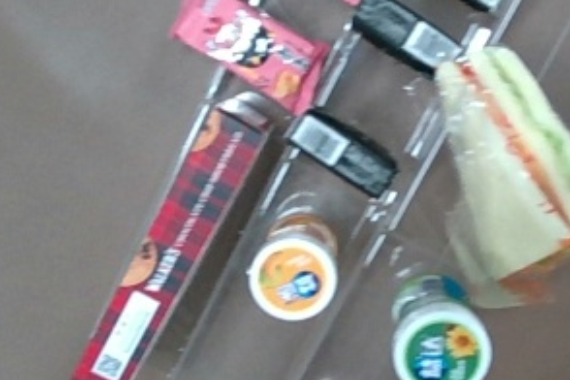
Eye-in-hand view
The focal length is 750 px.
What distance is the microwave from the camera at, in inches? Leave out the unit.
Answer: microwave not found
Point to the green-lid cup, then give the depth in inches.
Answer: column 439, row 353, 16.7 in
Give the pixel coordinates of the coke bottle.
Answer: not in view
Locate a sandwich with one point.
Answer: column 532, row 173
